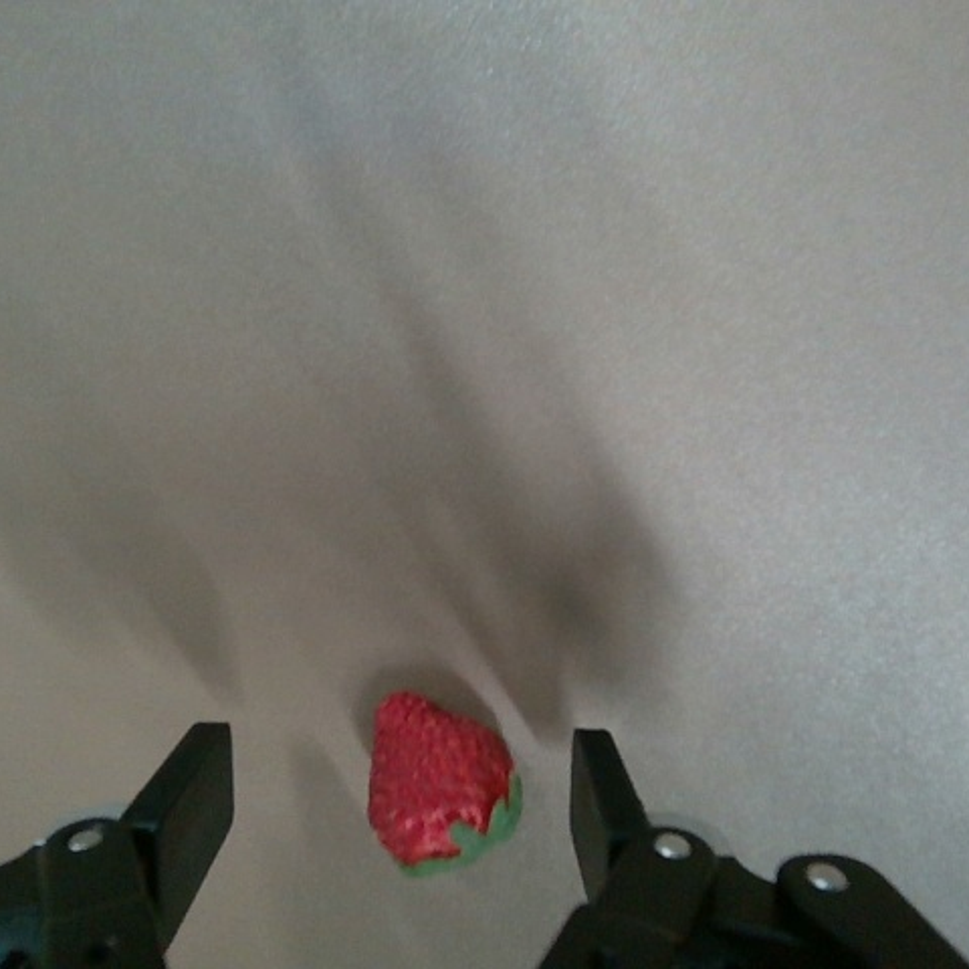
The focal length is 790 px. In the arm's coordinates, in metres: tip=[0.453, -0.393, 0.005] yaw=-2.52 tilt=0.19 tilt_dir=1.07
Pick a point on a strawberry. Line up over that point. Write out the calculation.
Strawberry: at (439, 778)
Where the gripper would land: (401, 789)
Gap right in the picture ≈ 0.010 m
Gap up in the picture ≈ 0.007 m
Picture right, in the arm's axes = (cos(yaw), sin(yaw)) = (cos(-2.52), sin(-2.52)) = (-0.813, -0.582)
Picture up, in the arm's axes = (-sin(yaw), cos(yaw)) = (0.582, -0.813)
Move = gap right * picture right + gap up * picture up = 0.010 * (-0.813, -0.582) + 0.007 * (0.582, -0.813) = (-0.004, -0.012) m
Goal = tip + move = (0.453, -0.393) + (-0.004, -0.012) = (0.449, -0.405) m
Length of the move = sqrt((-0.004)^2 + (-0.012)^2) = 0.013 m
Already lined up (within 0.02 m)? 0.013 < 0.02, so yes
